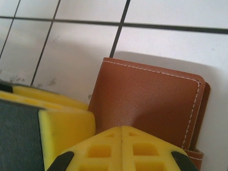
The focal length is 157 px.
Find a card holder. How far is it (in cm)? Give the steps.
Position in the image: (150, 97)
Edge pixels: (93, 91), (201, 122)
Apparent size = √((201 - 93)² + (122 - 91)²) = 112 px
True size ≈ 7.5 cm
Distance = focal length × true size / apparent size = 157 × 7.5 / 112 = 10.5 cm
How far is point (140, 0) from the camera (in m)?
0.13
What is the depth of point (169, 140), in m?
0.09
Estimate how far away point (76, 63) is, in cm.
15.7
